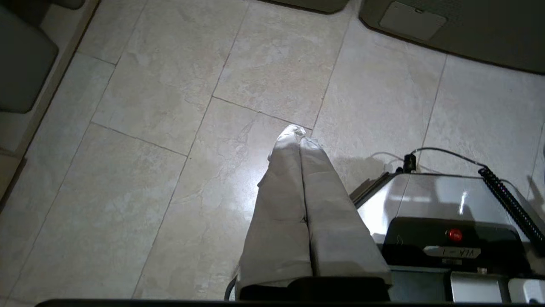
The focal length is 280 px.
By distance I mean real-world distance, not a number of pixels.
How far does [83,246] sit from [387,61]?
1148mm

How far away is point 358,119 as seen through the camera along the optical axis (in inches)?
35.19

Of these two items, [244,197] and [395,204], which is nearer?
[395,204]

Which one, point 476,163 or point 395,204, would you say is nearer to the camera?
point 395,204

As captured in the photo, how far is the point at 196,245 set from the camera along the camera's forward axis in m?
0.851

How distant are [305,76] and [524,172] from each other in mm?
751

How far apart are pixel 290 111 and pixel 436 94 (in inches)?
18.95

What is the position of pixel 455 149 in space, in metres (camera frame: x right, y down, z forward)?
(0.583, -0.025, 0.871)

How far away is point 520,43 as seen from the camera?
77.1cm

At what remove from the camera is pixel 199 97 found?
921mm

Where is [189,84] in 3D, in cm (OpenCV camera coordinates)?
(-27.7, -24.7, 92.9)

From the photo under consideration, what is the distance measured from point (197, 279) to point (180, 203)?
9.20 inches

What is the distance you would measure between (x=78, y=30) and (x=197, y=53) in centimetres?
41.2

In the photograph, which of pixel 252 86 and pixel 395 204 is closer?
pixel 395 204

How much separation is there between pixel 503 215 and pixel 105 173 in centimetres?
108.4

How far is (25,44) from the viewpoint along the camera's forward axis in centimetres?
80.5

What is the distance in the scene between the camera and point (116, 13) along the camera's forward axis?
0.974 meters

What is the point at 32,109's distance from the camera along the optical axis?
2.950 ft

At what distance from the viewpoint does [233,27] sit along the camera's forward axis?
95.4cm

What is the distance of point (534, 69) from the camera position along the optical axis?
85.7cm

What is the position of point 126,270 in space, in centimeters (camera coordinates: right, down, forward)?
(-44.5, 34.7, 84.4)
